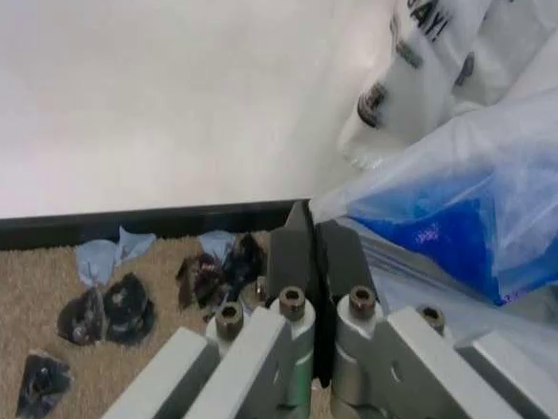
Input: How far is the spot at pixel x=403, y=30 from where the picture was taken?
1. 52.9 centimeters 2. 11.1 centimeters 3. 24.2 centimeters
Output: 3
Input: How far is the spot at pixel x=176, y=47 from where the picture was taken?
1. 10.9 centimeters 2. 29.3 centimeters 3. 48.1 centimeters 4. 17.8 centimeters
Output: 2
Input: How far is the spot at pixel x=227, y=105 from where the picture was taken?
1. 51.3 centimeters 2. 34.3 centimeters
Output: 2
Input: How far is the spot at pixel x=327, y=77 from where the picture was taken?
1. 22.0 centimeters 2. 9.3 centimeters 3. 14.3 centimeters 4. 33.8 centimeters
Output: 4
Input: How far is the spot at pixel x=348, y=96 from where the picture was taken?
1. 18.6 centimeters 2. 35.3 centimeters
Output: 2
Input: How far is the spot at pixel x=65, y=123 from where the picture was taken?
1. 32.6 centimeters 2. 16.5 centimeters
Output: 1
